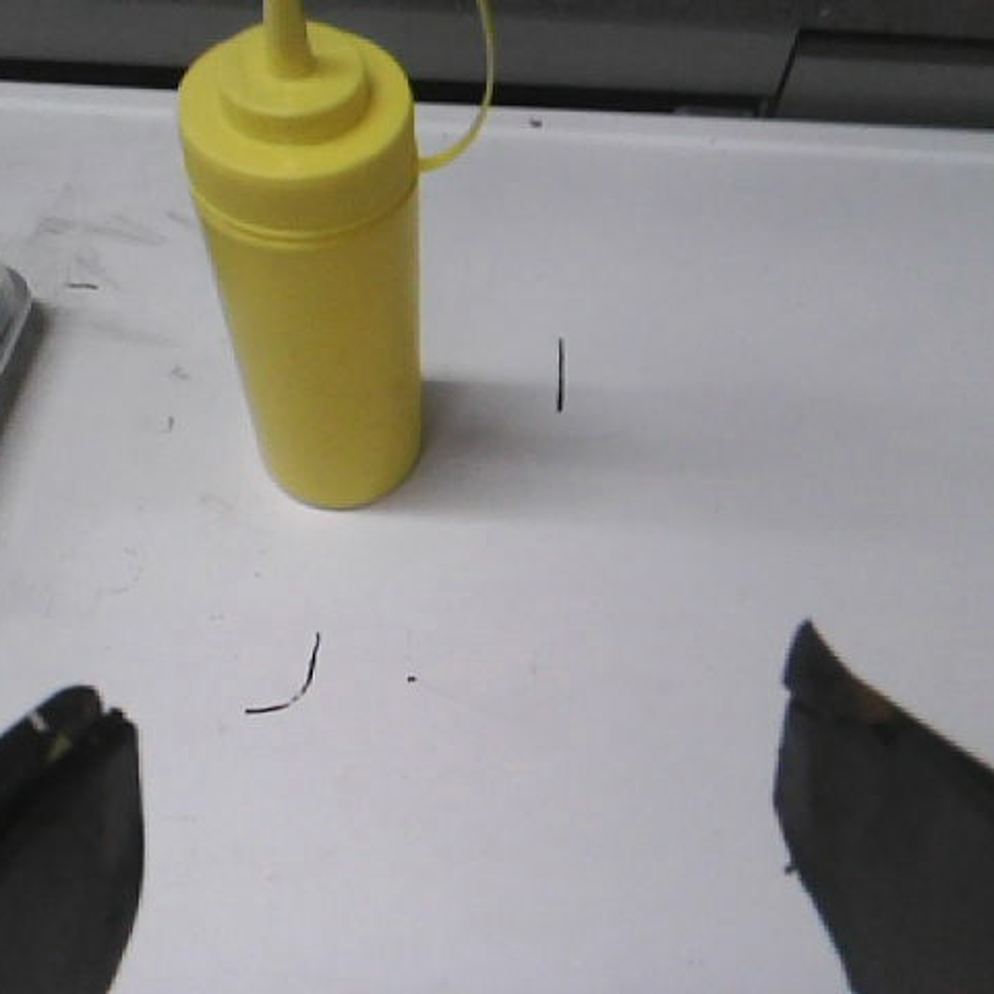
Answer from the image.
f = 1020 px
Move the jaws to point at the bottle near (297,112): how far each way?
(a) 0.036 meters left / 0.066 meters down
(b) 0.036 meters right / 0.066 meters down
(c) 0.036 meters left / 0.066 meters up
(d) 0.036 meters right / 0.066 meters up
Answer:
(c)
How far to go forward till I'm level with the bottle near (297,112)?
(a) 0.438 meters
(b) 0.264 meters
(c) 0.160 meters
Answer:
(c)
